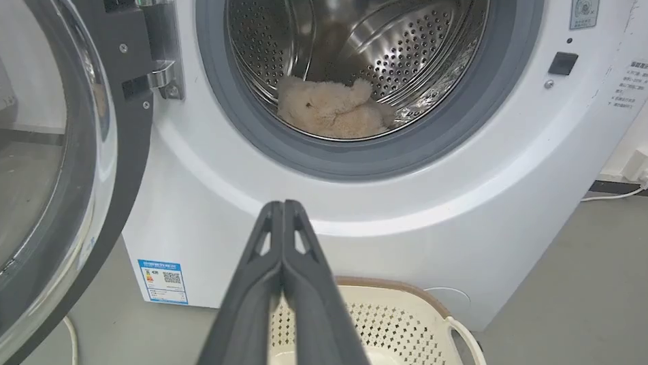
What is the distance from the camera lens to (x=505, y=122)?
1.305 ft

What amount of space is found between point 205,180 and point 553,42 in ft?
1.358

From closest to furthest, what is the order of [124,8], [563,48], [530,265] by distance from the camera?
1. [124,8]
2. [563,48]
3. [530,265]

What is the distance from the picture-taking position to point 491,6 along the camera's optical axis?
1.184 ft

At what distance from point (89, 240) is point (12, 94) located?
11.4cm

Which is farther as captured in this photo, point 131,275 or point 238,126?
point 131,275

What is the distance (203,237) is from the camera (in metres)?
0.470

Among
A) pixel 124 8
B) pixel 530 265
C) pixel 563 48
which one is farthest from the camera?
pixel 530 265

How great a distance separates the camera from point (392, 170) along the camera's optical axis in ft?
1.419

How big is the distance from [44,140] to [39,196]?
0.049 metres

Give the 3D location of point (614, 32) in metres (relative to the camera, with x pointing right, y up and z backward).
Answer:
(0.279, 0.144, -0.332)

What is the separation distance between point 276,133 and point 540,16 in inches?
11.84

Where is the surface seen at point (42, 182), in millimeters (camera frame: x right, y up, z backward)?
(-232, 1, -249)

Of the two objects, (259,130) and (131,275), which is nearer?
(259,130)

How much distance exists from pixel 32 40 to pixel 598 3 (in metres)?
0.469

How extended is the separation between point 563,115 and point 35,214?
0.532 m

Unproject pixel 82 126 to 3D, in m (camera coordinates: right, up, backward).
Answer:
(-0.173, 0.040, -0.220)

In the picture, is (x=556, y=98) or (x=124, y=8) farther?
(x=556, y=98)

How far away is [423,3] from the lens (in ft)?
2.200

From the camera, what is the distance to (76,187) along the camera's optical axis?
0.236 metres

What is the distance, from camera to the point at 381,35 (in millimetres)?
704

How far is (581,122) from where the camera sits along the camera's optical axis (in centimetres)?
37.5

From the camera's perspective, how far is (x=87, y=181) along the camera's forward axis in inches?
8.77
